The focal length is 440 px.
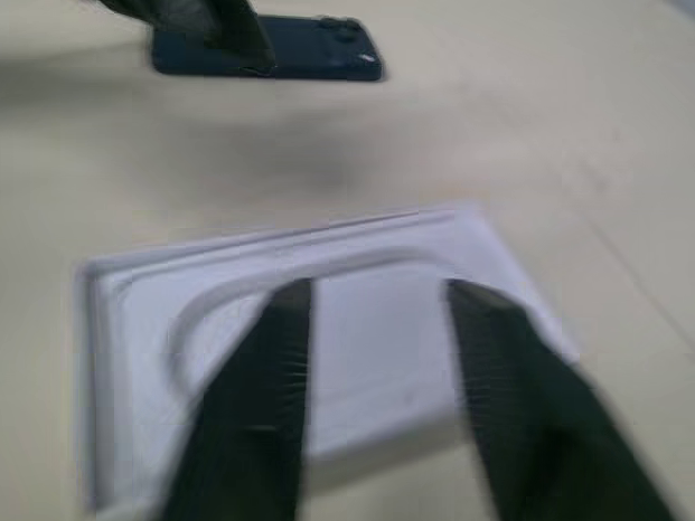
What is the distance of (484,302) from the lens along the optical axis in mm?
83

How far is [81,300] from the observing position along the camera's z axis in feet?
0.581

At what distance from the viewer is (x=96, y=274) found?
18.7 cm

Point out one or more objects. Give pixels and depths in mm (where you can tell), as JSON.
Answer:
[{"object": "insert", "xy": [325, 319]}, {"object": "phone", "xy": [307, 49], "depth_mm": 320}]

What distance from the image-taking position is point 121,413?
0.487ft

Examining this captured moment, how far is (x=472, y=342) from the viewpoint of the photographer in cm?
8.1

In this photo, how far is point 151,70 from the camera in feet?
0.971

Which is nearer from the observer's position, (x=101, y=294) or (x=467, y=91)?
(x=101, y=294)

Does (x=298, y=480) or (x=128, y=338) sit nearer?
(x=298, y=480)

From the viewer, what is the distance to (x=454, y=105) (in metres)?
0.338

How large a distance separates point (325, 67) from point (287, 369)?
0.293 m

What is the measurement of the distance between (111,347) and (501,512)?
149mm

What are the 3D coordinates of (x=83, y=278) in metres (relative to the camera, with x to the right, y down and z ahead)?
(-0.112, 0.008, 0.184)

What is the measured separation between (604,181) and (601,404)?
286 millimetres

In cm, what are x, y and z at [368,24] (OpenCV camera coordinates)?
(1.9, -21.4, 39.8)

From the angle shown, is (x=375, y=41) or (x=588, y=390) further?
(x=375, y=41)

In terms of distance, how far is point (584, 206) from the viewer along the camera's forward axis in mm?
280
